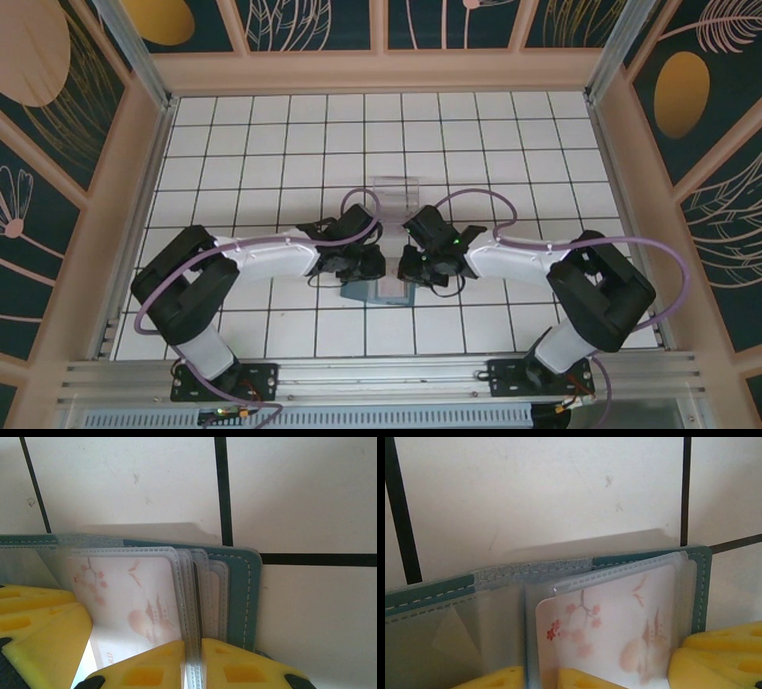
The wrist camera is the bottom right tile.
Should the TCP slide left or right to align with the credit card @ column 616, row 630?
right
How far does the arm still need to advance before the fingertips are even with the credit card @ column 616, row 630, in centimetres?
1.4
